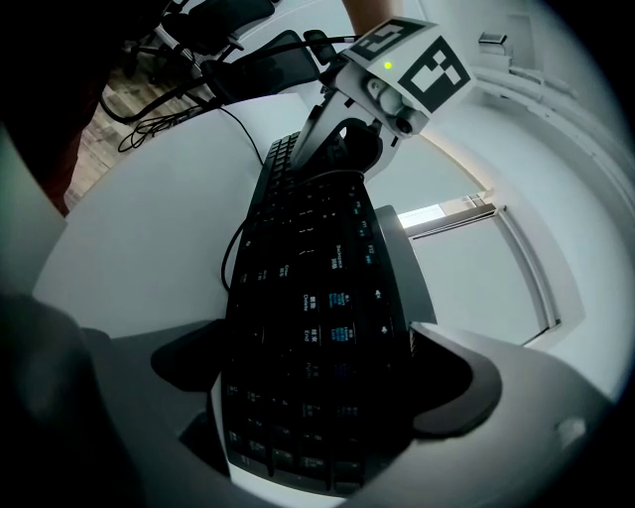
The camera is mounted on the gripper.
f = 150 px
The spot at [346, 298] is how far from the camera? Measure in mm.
98 mm

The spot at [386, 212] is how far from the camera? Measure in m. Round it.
0.59 m

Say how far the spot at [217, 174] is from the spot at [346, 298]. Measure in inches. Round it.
6 in

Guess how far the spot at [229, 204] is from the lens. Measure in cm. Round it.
13 cm

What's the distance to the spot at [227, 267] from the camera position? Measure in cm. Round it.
13 cm

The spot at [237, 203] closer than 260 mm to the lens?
yes

